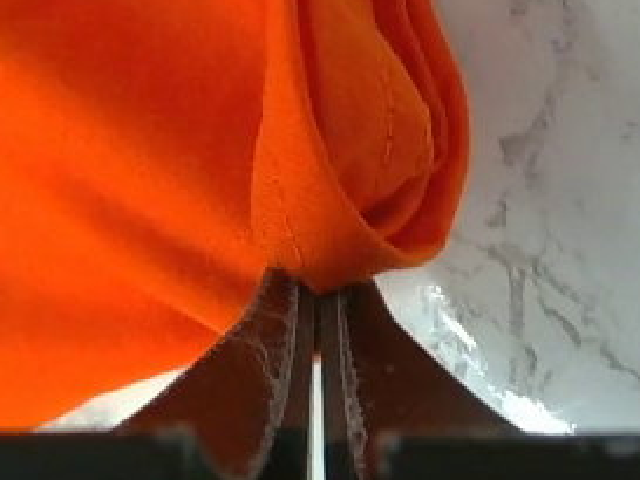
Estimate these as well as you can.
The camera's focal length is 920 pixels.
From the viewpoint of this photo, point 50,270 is 0.20 metres away.
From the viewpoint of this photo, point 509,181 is 0.16 metres away.
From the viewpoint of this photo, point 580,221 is 0.15 metres away.
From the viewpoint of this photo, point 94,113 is 0.18 metres away.
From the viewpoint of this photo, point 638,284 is 0.15 metres away.
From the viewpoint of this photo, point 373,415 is 0.08 metres away.
